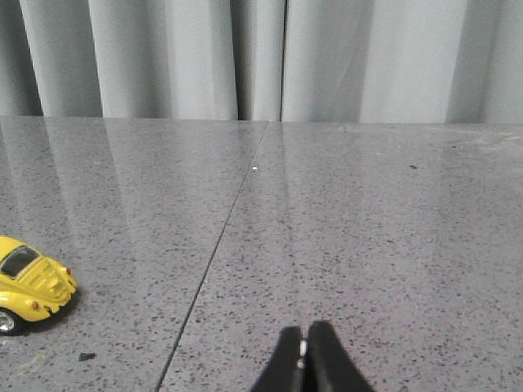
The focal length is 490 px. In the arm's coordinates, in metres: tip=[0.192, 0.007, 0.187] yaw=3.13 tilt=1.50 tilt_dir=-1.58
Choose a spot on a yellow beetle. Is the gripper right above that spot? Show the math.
Yellow beetle: at (25, 282)
Where the gripper would land: below the picture
Offset right in the picture ≈ -0.148 m
Offset up in the picture ≈ 0.125 m
Picture right, in the arm's axes = (cos(yaw), sin(yaw)) = (cos(3.13), sin(3.13)) = (-1.000, 0.012)
Picture up, in the arm's axes = (-sin(yaw), cos(yaw)) = (-0.012, -1.000)
Move = offset right × picture right + offset up × picture up = -0.148 × (-1.000, 0.012) + 0.125 × (-0.012, -1.000) = (0.146, -0.127) m
New position = tip + move = (0.192, 0.007) + (0.146, -0.127) = (0.338, -0.120) m
Distance to move = √(0.146² + (-0.127)²) = 0.194 m
Lined up (within 0.02 m)? 0.194 ≥ 0.02, so no
